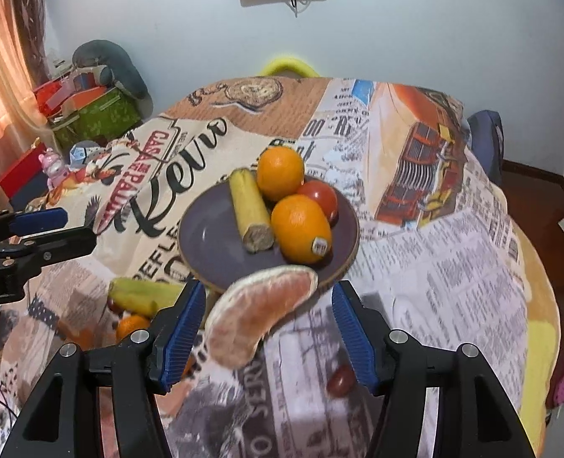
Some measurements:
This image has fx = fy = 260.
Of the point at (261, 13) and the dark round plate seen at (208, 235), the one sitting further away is the point at (261, 13).
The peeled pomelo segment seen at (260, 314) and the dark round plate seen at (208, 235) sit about 0.12 m from each other.
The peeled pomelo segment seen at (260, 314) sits 0.19 m from the camera.
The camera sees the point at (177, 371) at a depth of 0.07 m.
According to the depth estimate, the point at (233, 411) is 0.16 m from the camera.
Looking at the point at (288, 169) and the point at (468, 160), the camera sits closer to the point at (288, 169).
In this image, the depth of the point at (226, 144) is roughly 0.43 m.
